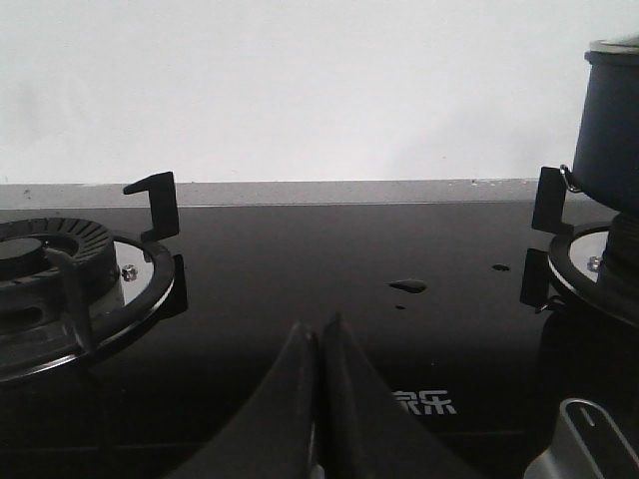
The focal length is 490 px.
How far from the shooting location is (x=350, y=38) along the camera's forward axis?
513 millimetres

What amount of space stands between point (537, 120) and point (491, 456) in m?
0.450

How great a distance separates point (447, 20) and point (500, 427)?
42.7 cm

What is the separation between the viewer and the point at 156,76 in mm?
513

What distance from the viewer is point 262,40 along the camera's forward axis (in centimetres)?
50.8

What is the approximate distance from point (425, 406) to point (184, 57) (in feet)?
1.394

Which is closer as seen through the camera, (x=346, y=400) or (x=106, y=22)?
(x=346, y=400)

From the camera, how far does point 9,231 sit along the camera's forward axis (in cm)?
33.1

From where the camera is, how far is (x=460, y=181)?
0.568 meters

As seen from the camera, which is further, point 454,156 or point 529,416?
point 454,156

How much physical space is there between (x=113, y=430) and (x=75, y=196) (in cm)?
36.2

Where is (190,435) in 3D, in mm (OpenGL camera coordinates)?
(-55, -92, -207)

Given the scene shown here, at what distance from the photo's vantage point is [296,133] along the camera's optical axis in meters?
0.545

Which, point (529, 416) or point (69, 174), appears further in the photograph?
point (69, 174)

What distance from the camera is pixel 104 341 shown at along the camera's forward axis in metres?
0.267

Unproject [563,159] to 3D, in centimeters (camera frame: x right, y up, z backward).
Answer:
(28.3, 6.8, -57.4)

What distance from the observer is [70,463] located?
19.5cm

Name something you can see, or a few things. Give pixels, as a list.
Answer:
- black hob (329,250)
